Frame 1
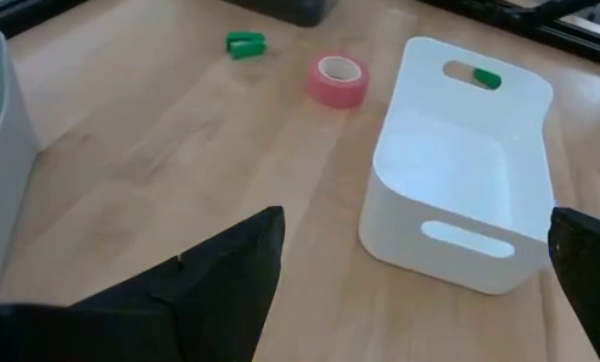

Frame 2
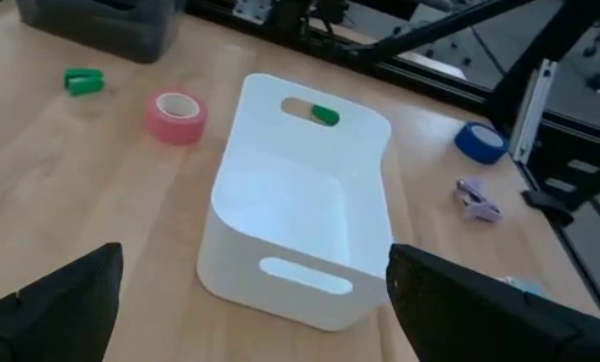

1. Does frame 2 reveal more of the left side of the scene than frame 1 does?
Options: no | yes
no
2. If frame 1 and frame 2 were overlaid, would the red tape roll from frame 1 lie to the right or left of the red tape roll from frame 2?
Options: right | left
right
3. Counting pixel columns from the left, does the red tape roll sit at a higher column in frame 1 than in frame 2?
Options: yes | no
yes
